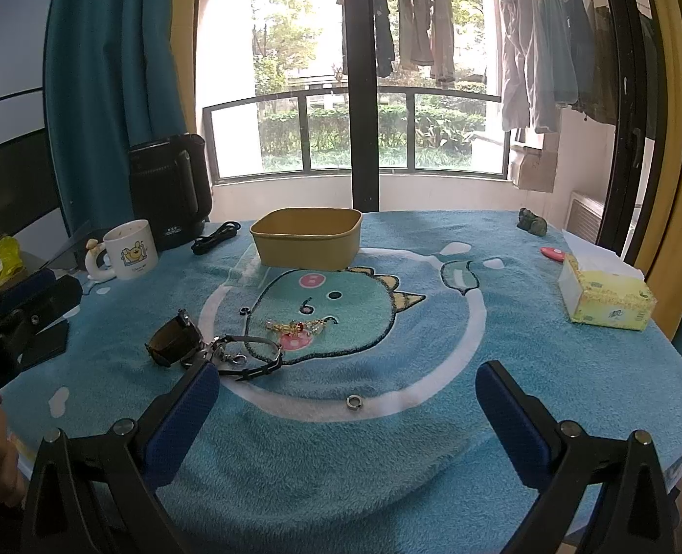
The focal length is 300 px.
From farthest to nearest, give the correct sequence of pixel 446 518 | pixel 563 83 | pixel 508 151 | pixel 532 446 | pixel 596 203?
pixel 508 151 → pixel 596 203 → pixel 563 83 → pixel 446 518 → pixel 532 446

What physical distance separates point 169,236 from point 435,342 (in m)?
0.51

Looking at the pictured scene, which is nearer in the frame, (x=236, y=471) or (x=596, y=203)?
(x=236, y=471)

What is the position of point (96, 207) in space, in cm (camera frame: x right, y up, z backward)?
(-69.9, 19.9, -63.0)

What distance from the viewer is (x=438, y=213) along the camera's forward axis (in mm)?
581

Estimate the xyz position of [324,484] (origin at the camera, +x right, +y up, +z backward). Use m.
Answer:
(-0.012, -0.139, -0.166)

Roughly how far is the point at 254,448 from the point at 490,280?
0.33 m

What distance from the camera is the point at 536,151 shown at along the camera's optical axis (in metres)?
1.64

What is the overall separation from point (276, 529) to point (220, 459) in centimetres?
7.2

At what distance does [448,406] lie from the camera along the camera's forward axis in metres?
0.21

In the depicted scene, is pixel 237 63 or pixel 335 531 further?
pixel 237 63

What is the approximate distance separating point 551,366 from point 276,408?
251 millimetres

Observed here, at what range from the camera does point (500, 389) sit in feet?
0.28

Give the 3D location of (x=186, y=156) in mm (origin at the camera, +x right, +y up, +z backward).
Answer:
(-283, 219, -468)

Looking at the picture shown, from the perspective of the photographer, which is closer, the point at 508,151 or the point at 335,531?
the point at 335,531

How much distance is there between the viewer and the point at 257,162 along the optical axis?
2.05m

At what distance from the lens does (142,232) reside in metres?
0.43

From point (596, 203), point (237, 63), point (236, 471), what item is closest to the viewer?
point (236, 471)

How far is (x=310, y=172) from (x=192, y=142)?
5.484ft

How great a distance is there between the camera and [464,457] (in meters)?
0.17

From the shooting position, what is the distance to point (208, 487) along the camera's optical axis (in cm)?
15.9

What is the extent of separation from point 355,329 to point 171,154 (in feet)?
1.51

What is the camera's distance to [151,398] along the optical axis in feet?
0.75
